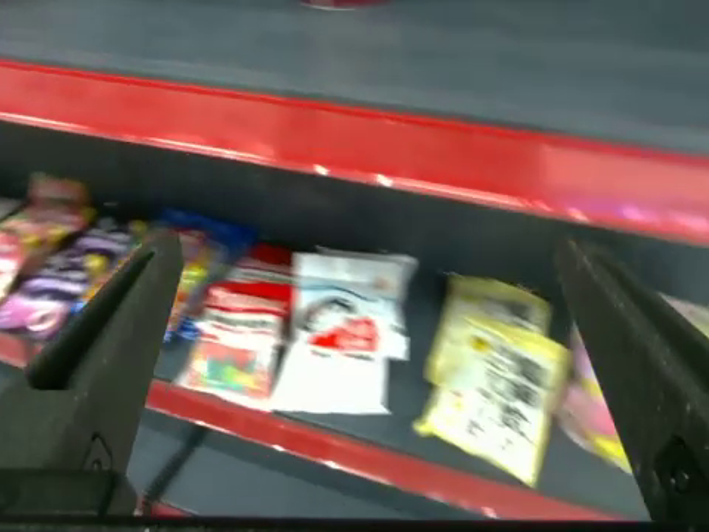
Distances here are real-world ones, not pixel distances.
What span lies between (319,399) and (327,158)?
382 mm

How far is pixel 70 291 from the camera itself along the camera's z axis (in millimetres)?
700

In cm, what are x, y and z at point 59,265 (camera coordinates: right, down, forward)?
(-47.1, -0.1, 74.8)

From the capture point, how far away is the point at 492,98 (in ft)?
0.91

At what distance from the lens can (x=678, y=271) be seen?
64.4cm

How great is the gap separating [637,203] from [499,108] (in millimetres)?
86

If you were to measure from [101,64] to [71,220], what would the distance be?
621mm

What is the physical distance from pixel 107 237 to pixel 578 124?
75.7cm

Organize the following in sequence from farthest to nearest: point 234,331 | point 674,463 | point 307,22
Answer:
point 234,331 → point 307,22 → point 674,463

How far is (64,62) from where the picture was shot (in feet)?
1.02

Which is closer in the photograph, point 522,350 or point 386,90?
point 386,90

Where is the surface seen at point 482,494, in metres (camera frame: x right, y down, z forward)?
(0.144, 0.259, 0.552)

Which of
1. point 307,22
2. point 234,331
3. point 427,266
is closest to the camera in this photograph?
point 307,22

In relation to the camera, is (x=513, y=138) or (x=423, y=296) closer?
(x=513, y=138)

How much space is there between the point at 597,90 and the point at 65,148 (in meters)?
0.82

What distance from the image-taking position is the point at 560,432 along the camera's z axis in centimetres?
58.1

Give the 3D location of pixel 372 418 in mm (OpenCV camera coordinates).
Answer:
(22, 185, 584)

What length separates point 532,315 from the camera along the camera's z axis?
27.08 inches

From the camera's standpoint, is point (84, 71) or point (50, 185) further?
point (50, 185)

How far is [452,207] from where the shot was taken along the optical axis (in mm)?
671

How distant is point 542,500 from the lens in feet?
1.75

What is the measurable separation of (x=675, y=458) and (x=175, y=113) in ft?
0.98

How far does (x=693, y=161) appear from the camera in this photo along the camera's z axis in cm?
24.2
